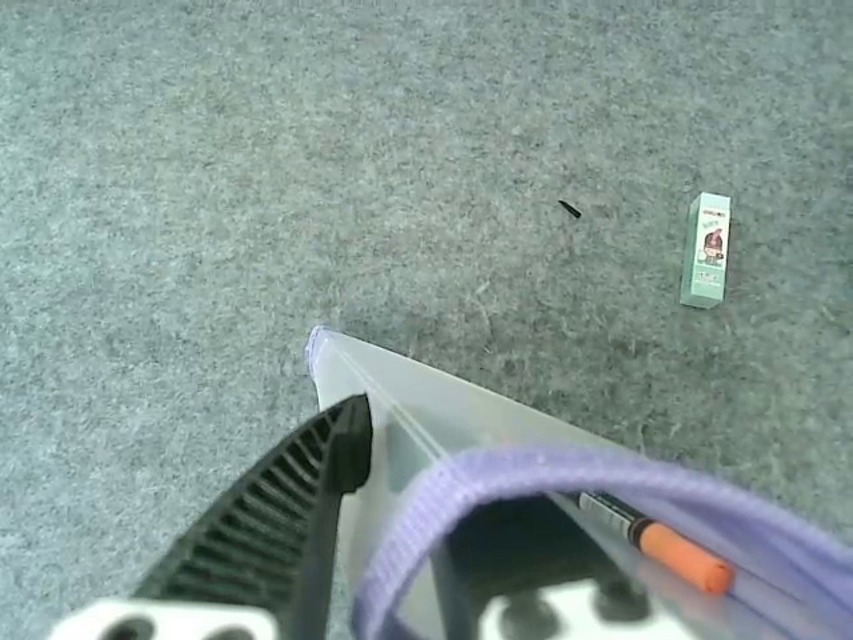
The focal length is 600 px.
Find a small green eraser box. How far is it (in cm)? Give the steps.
Location: (703, 279)
Endpoints: (700, 307), (712, 193)
Apparent size = √((712 - 700)² + (307 - 193)²) = 115 px
Actual size ≈ 5.4 cm
Distance from the camera = focal length · actual size / apparent size = 600 · 5.4 / 115 = 28.2 cm
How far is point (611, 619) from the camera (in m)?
0.070
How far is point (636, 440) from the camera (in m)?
0.288
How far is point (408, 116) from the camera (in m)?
0.284
